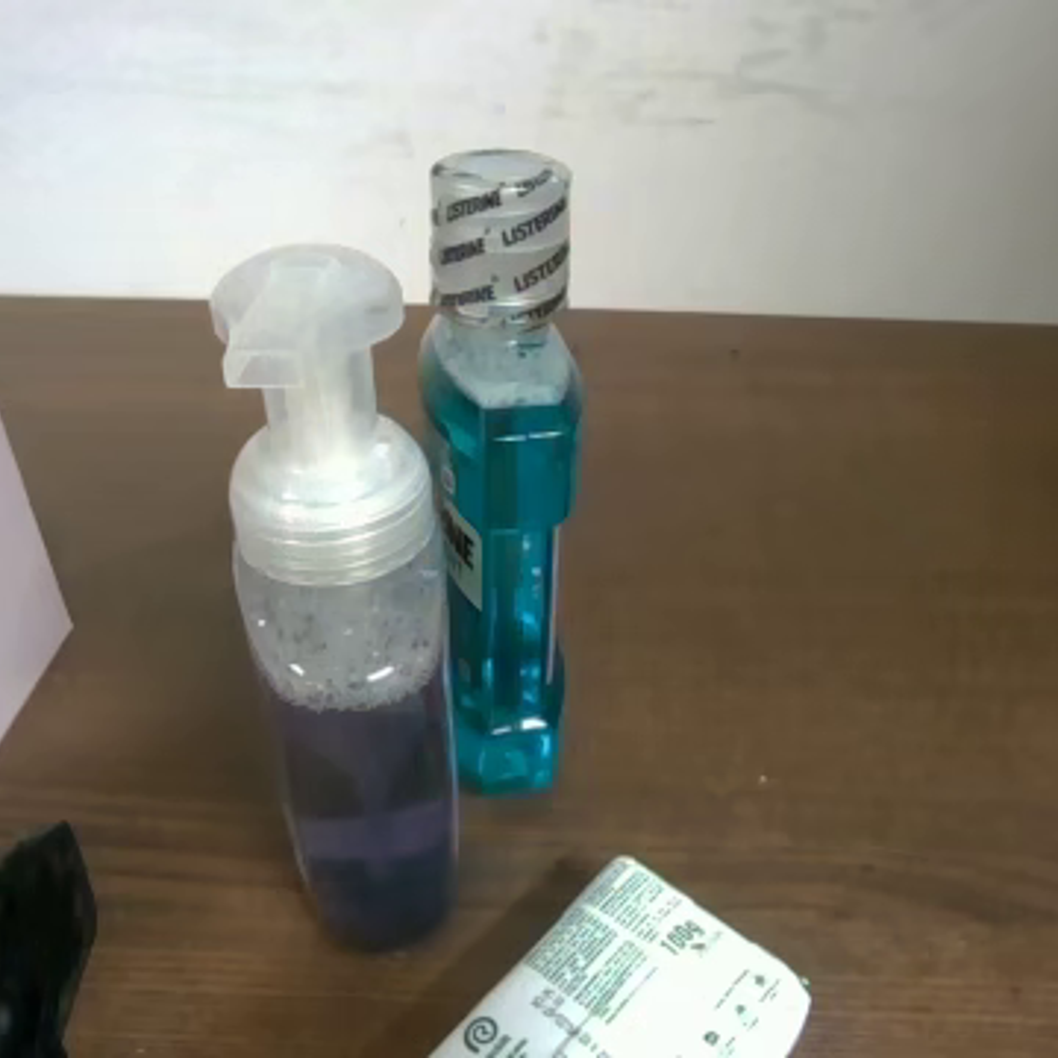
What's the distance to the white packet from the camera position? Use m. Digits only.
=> 0.207
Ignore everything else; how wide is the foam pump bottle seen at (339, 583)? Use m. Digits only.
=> 0.041
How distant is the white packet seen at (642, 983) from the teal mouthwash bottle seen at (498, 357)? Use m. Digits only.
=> 0.141
